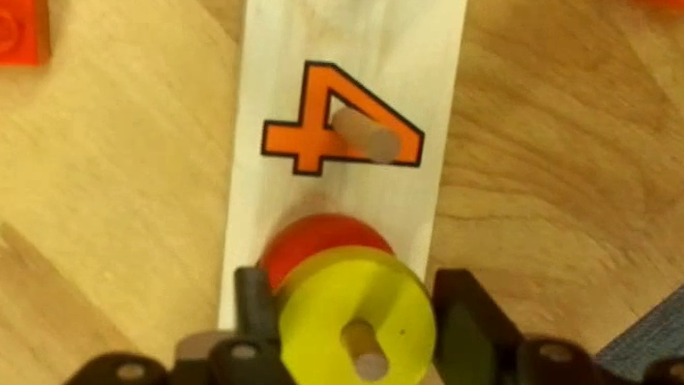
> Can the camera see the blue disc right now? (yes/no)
No.
> From the camera, how far is the yellow disc (cm)? Roughly is fine. Not visible? Then just say "null".
17
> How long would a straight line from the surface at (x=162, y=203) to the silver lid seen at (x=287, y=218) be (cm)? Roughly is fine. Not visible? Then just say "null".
null
> Range to the surface at (x=317, y=116) (cm)? Roughly is fine.
20
> Quick one: depth of the wooden board seen at (x=351, y=26) (cm)? Roughly is fine. Not visible? Then just say "null".
20
> In this picture, how far from the camera is the surface at (x=422, y=2) (cm)? Roughly is fine.
20
> Tell me which of the brown table seen at (x=70, y=202) and the surface at (x=198, y=382) is more distant from the lens. Not visible? Then just say "null".
brown table seen at (x=70, y=202)
